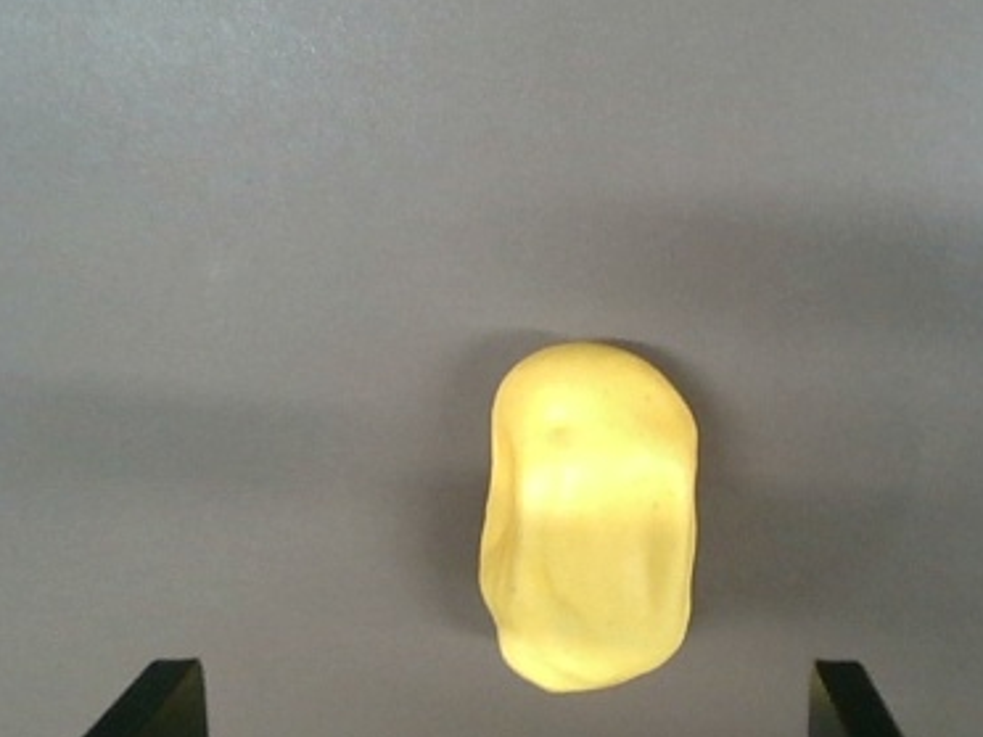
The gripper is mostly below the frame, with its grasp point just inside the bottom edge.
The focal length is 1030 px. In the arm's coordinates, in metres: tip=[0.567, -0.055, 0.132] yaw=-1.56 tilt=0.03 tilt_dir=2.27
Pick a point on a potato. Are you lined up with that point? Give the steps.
Potato: pixel (590, 516)
Going straight down, the gripper lands at: (538, 570)
Gap right in the picture ≈ 0.012 m
Gap up in the picture ≈ 0.013 m
Picture right, in the arm's axes = (cos(yaw), sin(yaw)) = (cos(-1.56), sin(-1.56)) = (0.011, -1.000)
Picture up, in the arm's axes = (-sin(yaw), cos(yaw)) = (1.000, 0.011)
Move = gap right * picture right + gap up * picture up = 0.012 * (0.011, -1.000) + 0.013 * (1.000, 0.011) = (0.013, -0.012) m
Target = tip + move = (0.567, -0.055) + (0.013, -0.012) = (0.580, -0.067) m
Distance to move = sqrt(0.013^2 + (-0.012)^2) = 0.018 m
Lined up (within 0.02 m)? 0.018 < 0.02, so yes
